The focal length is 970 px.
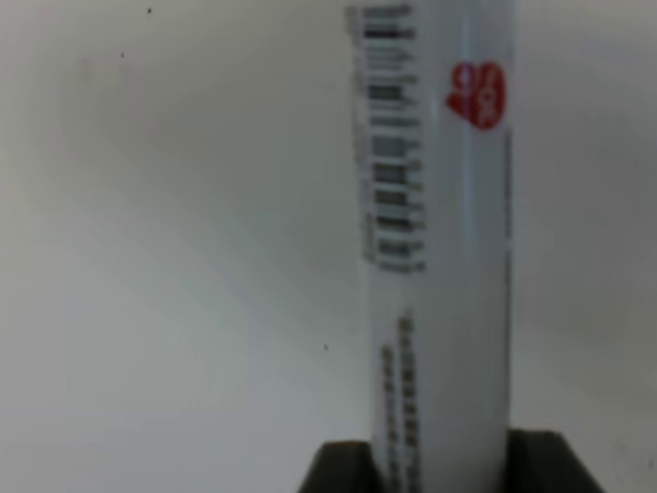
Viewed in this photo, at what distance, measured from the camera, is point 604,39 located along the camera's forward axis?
0.17 m

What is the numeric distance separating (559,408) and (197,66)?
102 millimetres

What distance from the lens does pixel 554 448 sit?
0.11 metres

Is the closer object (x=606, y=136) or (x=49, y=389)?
(x=606, y=136)

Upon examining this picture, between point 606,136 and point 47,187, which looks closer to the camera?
point 606,136

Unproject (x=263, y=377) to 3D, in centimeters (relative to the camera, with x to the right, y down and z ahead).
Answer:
(-1.4, 2.8, 20.5)

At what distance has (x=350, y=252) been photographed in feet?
0.63

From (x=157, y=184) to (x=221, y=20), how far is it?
3.8 centimetres

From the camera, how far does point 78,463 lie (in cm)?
23.5

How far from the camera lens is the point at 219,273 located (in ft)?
0.69

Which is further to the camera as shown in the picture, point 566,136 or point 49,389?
point 49,389

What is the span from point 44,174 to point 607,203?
0.13 meters

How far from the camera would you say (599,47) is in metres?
0.17

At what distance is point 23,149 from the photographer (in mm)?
236

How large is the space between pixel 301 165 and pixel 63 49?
2.69 inches

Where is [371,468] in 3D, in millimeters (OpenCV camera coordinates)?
(5, 25, 109)

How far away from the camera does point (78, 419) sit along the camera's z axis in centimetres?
23.4

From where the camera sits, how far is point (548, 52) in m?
0.17

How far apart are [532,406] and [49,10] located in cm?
14.0

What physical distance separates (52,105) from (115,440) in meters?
0.08

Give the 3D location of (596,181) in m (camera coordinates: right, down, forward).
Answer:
(0.046, -0.011, 0.167)
